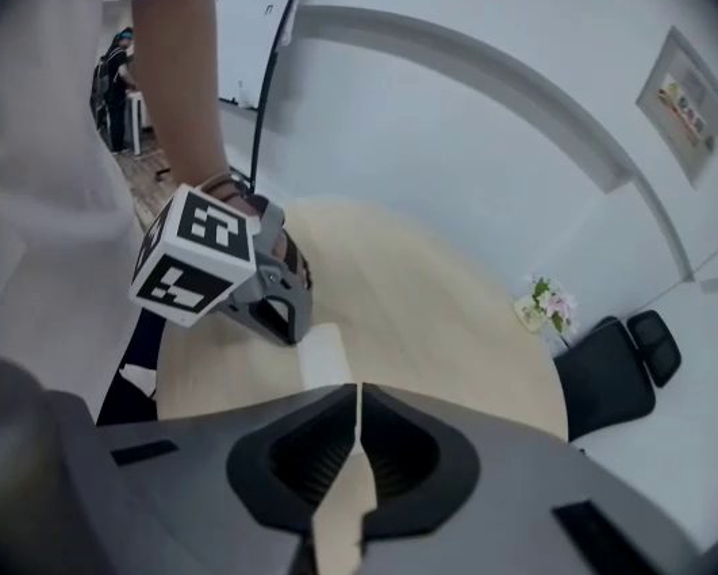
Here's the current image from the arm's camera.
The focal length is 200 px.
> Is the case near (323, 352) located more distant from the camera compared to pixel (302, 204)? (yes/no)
No
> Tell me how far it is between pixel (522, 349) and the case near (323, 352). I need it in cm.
Roughly 56.0 centimeters
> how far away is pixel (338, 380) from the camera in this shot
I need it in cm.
Roughly 24.8 centimeters
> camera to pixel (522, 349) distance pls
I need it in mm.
Roughly 475 millimeters
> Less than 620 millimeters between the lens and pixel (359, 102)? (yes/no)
No
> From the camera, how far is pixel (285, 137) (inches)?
Roughly 43.9 inches
